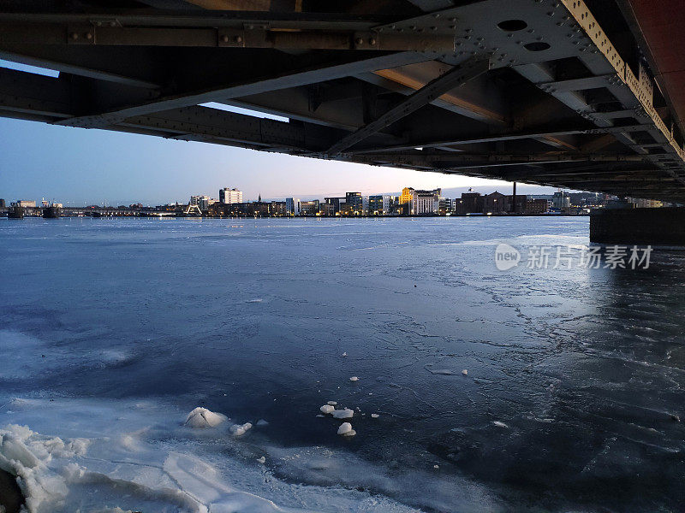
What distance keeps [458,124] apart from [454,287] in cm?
492

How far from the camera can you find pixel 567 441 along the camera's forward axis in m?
4.15

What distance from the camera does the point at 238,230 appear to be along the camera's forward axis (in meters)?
70.2

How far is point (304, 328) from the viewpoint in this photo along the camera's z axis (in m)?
8.55

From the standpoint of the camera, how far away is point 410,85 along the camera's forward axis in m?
6.93

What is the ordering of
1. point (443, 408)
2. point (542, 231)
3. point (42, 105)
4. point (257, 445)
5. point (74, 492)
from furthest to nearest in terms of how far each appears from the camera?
point (542, 231)
point (42, 105)
point (443, 408)
point (257, 445)
point (74, 492)

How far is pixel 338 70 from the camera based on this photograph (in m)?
5.16

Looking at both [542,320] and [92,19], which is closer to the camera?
[92,19]

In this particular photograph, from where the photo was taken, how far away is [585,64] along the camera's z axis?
5.13 m

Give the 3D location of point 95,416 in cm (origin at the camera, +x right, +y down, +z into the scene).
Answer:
(-270, 176, 472)

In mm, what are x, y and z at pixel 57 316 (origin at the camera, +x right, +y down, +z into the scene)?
(-6447, 1367, 9766)

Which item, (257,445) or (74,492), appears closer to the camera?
(74,492)

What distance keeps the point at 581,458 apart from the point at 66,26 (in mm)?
5968

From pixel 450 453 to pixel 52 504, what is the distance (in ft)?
10.6

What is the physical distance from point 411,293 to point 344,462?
8618 millimetres

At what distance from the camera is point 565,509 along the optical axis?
320 centimetres

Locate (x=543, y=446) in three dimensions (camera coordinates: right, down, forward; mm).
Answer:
(1888, 1791, 4055)

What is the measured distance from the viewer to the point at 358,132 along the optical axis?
28.1 feet

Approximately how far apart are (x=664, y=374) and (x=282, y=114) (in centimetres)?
755

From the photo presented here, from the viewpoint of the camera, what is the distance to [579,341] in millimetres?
7500

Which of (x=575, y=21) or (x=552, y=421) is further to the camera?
(x=552, y=421)

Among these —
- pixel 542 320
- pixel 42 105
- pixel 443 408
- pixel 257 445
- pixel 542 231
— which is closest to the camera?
pixel 257 445

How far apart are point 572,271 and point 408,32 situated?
1572 centimetres
